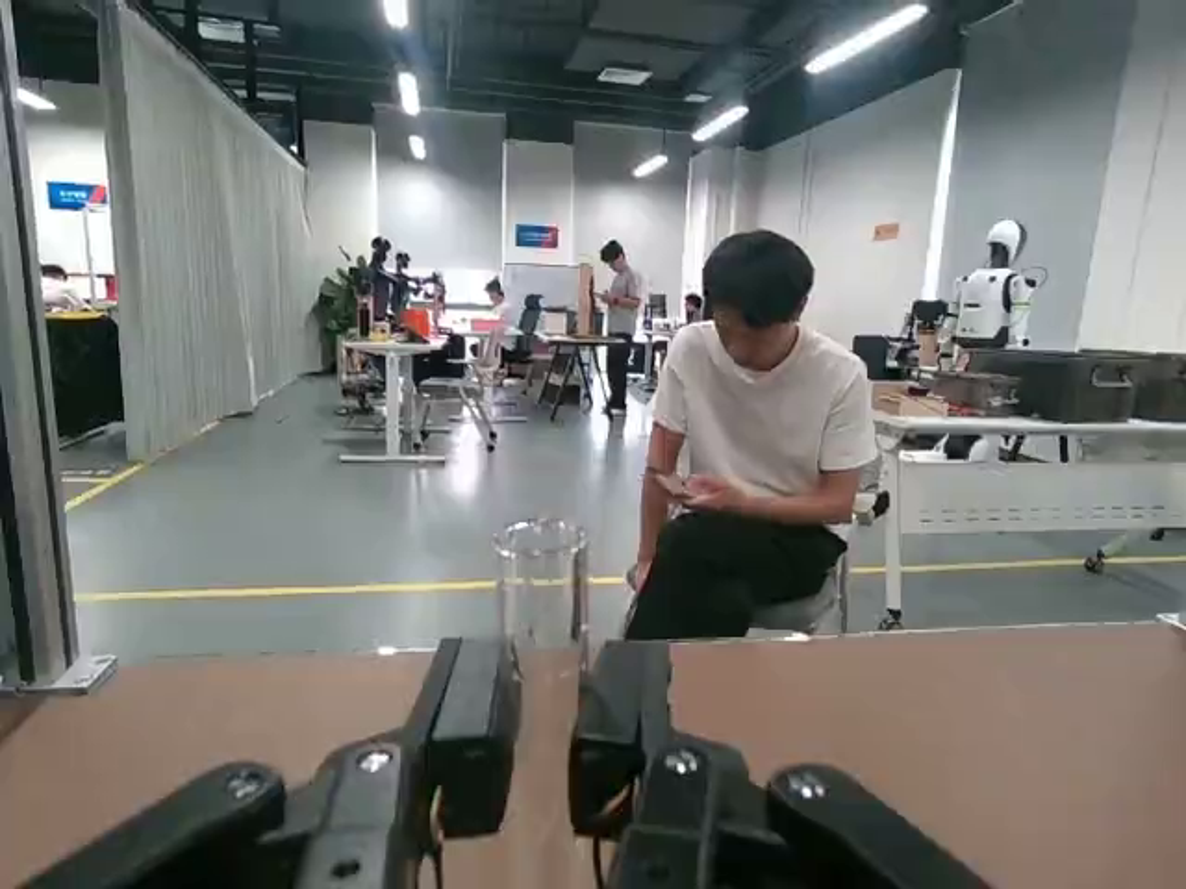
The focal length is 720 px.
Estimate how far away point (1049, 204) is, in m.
4.511
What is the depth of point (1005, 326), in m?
3.522
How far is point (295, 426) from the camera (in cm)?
525.0
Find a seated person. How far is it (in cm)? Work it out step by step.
Location: (751, 447)
Endpoints: (652, 428), (874, 460)
Apparent size = √((874 − 652)² + (460 − 428)²) = 224 px
Physical size ≈ 46.9 cm
Depth = focal length × physical size ÷ apparent size = 720 × 46.9 ÷ 224 = 150.8 cm
